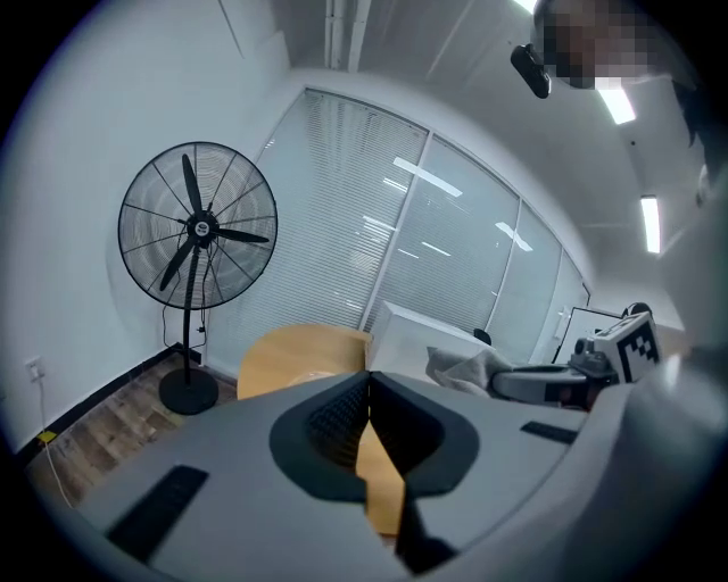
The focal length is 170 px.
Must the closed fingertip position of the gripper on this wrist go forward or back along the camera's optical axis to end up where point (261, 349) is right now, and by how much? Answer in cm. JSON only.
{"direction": "forward", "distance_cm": 37.9}

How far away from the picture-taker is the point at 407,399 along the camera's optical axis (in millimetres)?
76

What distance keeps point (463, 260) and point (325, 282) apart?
1009mm

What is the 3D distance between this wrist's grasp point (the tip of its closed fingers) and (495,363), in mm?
154

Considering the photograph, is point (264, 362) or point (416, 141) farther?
point (416, 141)

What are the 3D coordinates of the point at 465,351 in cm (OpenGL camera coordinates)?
(34.4, -21.1, -52.6)

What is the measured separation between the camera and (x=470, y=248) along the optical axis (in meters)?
1.175

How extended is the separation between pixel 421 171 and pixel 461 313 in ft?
3.641

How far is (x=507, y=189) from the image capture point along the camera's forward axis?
45.84 inches

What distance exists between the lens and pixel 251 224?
736 millimetres

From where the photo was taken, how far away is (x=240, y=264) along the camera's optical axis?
2.519 ft

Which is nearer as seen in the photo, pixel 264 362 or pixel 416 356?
pixel 264 362

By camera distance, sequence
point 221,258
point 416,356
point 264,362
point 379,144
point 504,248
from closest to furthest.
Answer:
point 264,362 < point 416,356 < point 221,258 < point 379,144 < point 504,248

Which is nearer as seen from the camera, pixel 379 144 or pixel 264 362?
pixel 264 362

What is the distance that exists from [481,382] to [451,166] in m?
1.511

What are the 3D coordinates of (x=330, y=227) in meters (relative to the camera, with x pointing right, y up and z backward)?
(-0.226, 0.399, -1.034)

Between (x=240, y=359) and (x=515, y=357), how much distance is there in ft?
8.363

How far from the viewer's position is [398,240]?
3.620ft

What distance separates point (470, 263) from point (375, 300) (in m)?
0.786

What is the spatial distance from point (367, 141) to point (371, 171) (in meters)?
0.246

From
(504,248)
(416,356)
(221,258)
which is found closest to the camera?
(416,356)

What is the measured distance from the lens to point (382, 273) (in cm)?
111.4

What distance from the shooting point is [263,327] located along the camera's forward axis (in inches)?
40.98

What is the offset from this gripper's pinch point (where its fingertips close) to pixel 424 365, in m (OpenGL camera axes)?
(0.187, -0.196, -0.418)

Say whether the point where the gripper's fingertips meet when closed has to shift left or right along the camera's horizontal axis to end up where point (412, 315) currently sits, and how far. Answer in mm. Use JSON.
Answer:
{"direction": "right", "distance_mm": 164}

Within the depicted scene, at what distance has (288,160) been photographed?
917 millimetres

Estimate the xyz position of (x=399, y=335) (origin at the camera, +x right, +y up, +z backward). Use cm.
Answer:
(10.4, -14.0, -51.6)
